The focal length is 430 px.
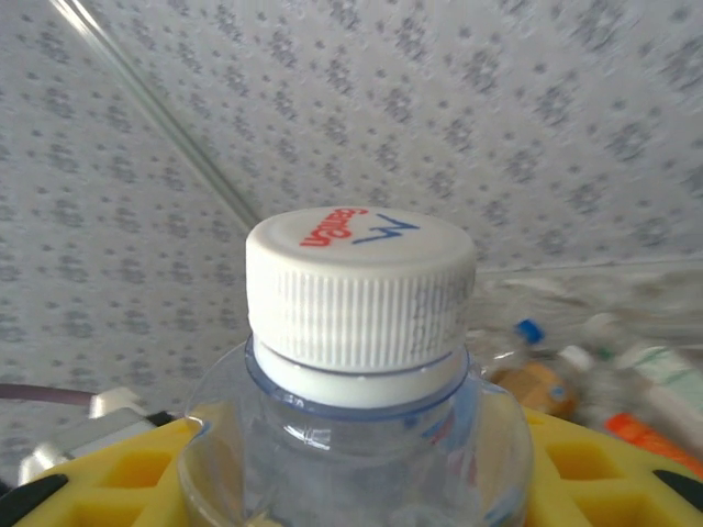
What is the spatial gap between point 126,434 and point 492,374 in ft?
1.472

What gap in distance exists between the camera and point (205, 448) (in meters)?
0.071

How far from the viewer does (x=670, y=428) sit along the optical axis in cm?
38.9

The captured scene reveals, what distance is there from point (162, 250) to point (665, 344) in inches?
29.32

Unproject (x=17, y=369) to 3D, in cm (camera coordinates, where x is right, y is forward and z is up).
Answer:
(-47.4, 59.9, -14.9)

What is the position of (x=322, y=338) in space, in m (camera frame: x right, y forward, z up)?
(-0.004, 0.061, -0.011)

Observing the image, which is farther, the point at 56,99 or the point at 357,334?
the point at 56,99

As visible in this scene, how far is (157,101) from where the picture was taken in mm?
756

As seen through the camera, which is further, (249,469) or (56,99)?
(56,99)

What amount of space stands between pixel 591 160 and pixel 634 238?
124 millimetres

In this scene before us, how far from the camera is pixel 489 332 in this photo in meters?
0.586

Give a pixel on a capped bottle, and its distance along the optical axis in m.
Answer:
[360, 329], 0.060 m

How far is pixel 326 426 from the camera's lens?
6.6 centimetres

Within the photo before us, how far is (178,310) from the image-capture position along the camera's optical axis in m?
0.773

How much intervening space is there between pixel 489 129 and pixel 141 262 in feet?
1.944

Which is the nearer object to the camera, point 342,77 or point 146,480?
point 146,480

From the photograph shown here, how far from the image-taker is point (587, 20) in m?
0.393

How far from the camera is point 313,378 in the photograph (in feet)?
0.212
